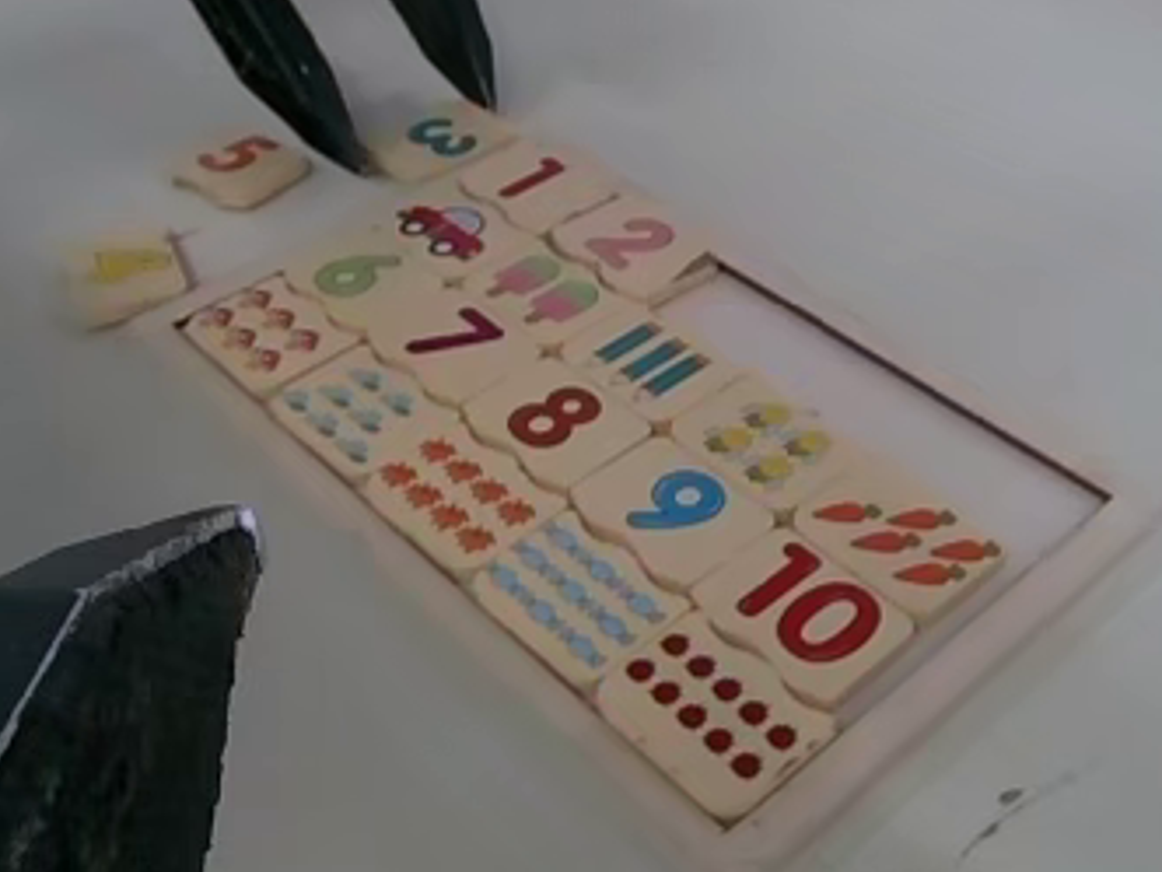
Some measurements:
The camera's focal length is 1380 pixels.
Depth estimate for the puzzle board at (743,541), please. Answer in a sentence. That's 0.267 meters.
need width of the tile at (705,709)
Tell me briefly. 0.035 meters wide.
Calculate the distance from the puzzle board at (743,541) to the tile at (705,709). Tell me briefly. ~0.040 meters
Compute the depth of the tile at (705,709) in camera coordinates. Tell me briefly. 0.239 meters from the camera.
